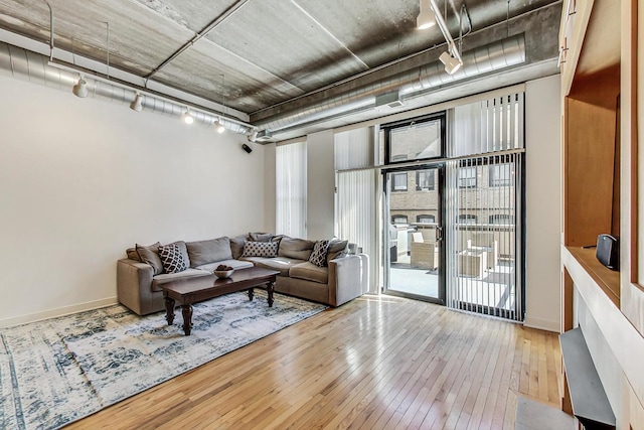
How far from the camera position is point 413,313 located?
13.1 ft

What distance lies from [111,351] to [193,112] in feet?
11.3

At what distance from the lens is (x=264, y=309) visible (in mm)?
4105

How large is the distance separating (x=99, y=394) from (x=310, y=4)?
3.84 metres

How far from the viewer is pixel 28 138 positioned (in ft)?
11.9

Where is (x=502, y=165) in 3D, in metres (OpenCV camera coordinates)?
(2.33, -0.63, 3.66)

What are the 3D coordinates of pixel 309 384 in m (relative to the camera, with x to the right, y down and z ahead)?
(-0.10, 1.41, 2.37)

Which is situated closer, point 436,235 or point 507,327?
point 507,327

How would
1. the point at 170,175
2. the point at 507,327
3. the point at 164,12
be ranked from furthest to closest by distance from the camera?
the point at 170,175, the point at 507,327, the point at 164,12

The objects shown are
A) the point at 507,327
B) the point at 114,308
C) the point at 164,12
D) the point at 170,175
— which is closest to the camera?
the point at 164,12

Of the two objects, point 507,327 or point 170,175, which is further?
point 170,175

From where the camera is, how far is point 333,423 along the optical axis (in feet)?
6.36

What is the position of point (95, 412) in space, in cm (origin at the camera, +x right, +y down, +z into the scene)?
(-161, 140, 202)

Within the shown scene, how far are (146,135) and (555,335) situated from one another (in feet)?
20.8

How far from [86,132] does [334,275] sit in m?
4.13

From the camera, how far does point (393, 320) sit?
374 centimetres

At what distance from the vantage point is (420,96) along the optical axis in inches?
153

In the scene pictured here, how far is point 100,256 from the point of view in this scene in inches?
166

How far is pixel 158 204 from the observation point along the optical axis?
4844 mm

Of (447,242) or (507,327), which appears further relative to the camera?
(447,242)

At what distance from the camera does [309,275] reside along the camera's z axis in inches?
176

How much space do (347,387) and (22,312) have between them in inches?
165

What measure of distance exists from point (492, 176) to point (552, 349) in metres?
2.06
